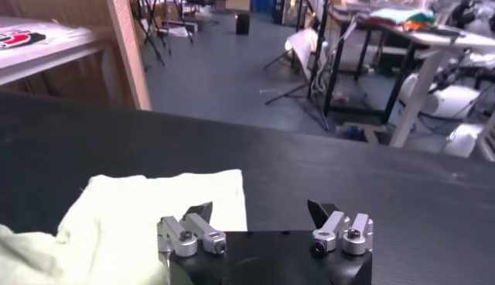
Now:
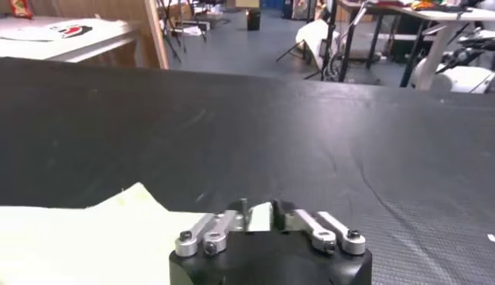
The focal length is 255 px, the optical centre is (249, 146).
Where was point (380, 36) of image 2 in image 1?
[368, 48]
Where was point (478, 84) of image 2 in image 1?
[466, 105]
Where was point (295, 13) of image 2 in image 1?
[285, 19]
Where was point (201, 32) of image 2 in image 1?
[188, 34]
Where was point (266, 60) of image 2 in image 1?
[253, 67]
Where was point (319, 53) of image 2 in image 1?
[308, 66]
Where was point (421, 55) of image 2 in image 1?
[410, 69]
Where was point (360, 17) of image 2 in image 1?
[349, 32]
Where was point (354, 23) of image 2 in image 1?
[344, 38]
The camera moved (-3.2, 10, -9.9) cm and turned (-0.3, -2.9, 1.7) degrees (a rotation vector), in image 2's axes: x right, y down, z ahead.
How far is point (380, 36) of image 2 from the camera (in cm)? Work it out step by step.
In image 1: (368, 48)
Lens distortion: small
Without the rotation = (368, 48) rotated by (0.3, 2.9, -1.7) degrees = (381, 40)
Disparity in y = 40 - 36 = 4 px, too small to triangulate
Depth: about 346.9 cm
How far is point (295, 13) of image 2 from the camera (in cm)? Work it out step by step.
In image 1: (285, 19)
Lens distortion: small
Without the rotation = (285, 19) rotated by (0.3, 2.9, -1.7) degrees = (295, 15)
Disparity in y = 15 - 13 = 2 px, too small to triangulate
Depth: about 566.8 cm
